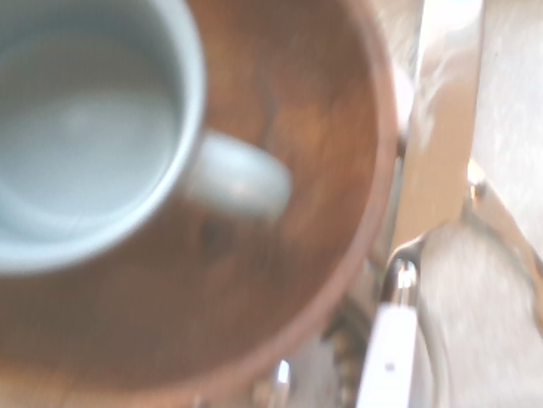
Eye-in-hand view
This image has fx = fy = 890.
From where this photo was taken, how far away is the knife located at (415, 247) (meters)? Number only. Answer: 0.300
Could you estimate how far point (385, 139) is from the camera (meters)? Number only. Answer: 0.260
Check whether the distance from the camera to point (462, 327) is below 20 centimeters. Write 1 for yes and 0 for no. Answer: 0
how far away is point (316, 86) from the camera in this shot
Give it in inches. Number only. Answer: 11.3
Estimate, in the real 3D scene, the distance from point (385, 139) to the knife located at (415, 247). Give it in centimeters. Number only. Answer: 5.4
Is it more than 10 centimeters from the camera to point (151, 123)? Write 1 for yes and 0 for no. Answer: 1
